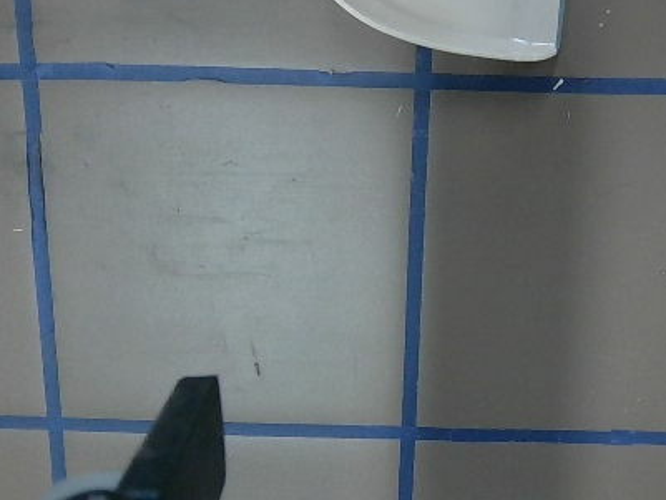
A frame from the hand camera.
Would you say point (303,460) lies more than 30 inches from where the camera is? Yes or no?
no
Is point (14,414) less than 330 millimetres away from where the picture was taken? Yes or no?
no
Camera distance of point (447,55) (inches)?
Estimated at 17.9 inches.
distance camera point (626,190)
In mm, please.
Estimated at 470 millimetres.
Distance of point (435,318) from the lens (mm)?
Depth: 506 millimetres.
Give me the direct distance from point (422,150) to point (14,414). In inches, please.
12.9 inches or so.
